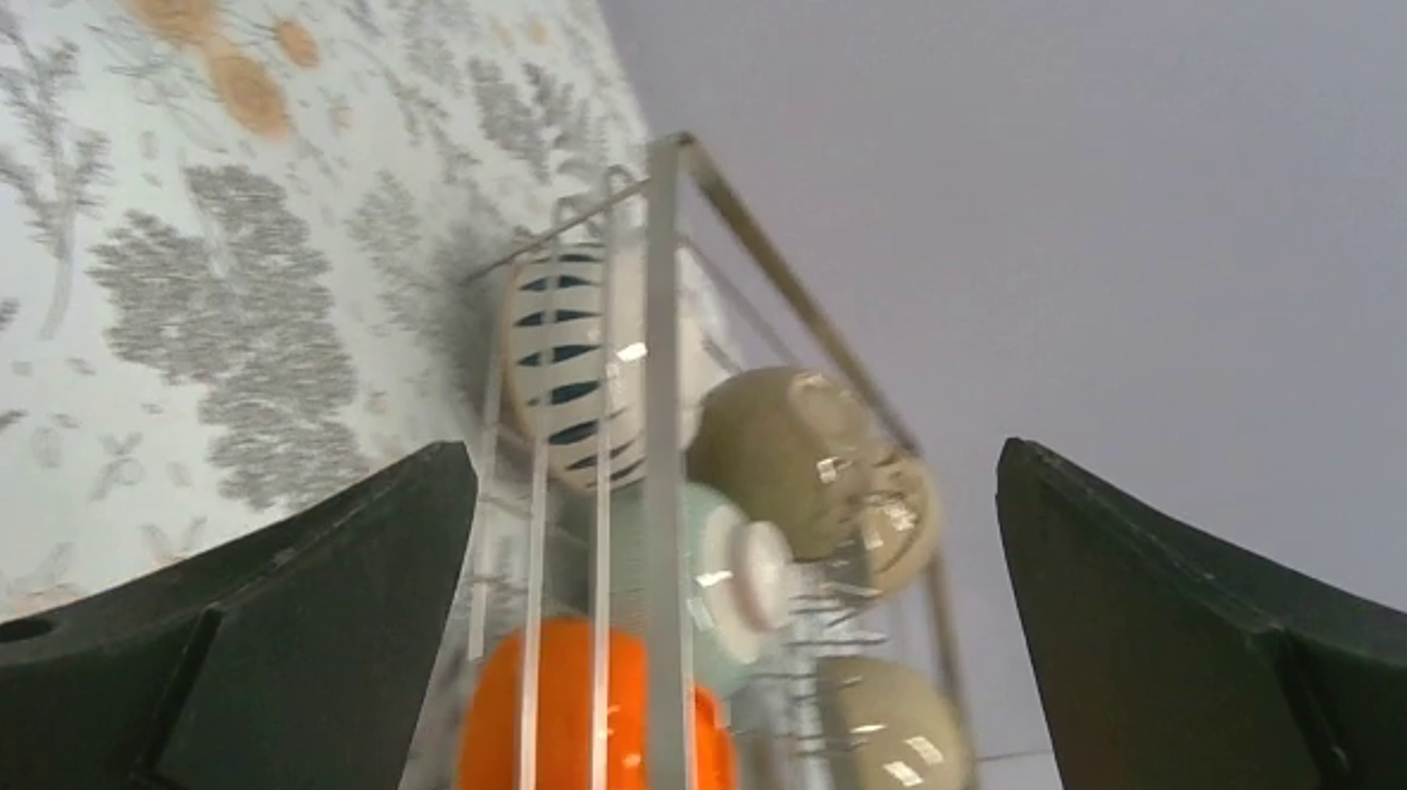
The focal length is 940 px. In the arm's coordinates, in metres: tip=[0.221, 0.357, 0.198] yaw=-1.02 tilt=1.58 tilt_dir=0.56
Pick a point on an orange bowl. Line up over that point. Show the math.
Orange bowl: pixel (489, 753)
Where the gripper would land: (44, 660)
Gap right in the picture ≈ 0.120 m
Gap up in the picture ≈ 0.008 m (measured in the arm's xy plane; from this camera angle, the point appears below the landing spot)
Picture right, in the arm's axes = (cos(yaw), sin(yaw)) = (cos(-1.02), sin(-1.02)) = (0.523, -0.852)
Picture up, in the arm's axes = (-sin(yaw), cos(yaw)) = (0.852, 0.523)
Move = gap right × picture right + gap up × picture up = 0.120 × (0.523, -0.852) + 0.008 × (0.852, 0.523) = (0.070, -0.098) m
Goal = tip + move = (0.221, 0.357) + (0.070, -0.098) = (0.291, 0.259) m
Length of the move = √(0.070² + (-0.098)²) = 0.120 m
Lined up before the move (within 0.02 m)? 0.120 ≥ 0.02, so no
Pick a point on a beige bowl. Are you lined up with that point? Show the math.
Beige bowl: pixel (896, 741)
Where the gripper would land: (44, 660)
Gap right in the picture ≈ 0.371 m
Gap up in the picture ≈ 0.074 m (measured in the arm's xy plane; from this camera angle, the point appears below the landing spot)
Picture right, in the arm's axes = (cos(yaw), sin(yaw)) = (cos(-1.02), sin(-1.02)) = (0.523, -0.852)
Picture up, in the arm's axes = (-sin(yaw), cos(yaw)) = (0.852, 0.523)
Move = gap right × picture right + gap up × picture up = 0.371 × (0.523, -0.852) + 0.074 × (0.852, 0.523) = (0.257, -0.277) m
Goal = tip + move = (0.221, 0.357) + (0.257, -0.277) = (0.478, 0.080) m
Length of the move = √(0.257² + (-0.277)²) = 0.378 m
Lined up (within 0.02 m)? 0.378 ≥ 0.02, so no
